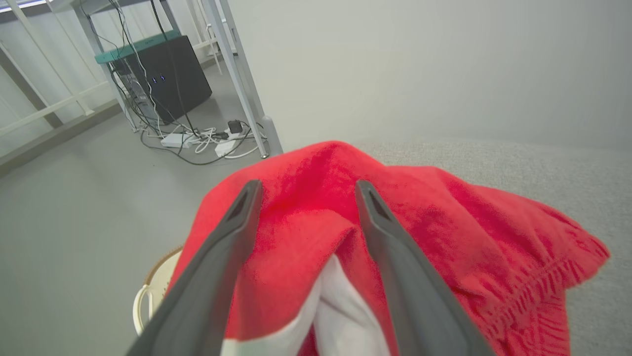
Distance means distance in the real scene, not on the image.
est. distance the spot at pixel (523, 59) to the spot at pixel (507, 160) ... 0.290 metres.
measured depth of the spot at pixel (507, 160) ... 0.281 metres.
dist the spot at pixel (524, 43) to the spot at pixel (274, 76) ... 0.577 metres.
